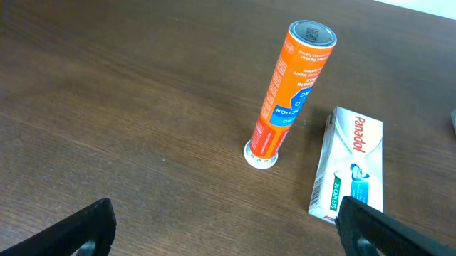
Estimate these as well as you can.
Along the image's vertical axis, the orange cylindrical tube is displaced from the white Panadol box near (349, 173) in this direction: up.
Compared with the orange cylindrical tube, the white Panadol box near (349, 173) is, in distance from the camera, farther.
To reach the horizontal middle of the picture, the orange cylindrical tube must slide left.
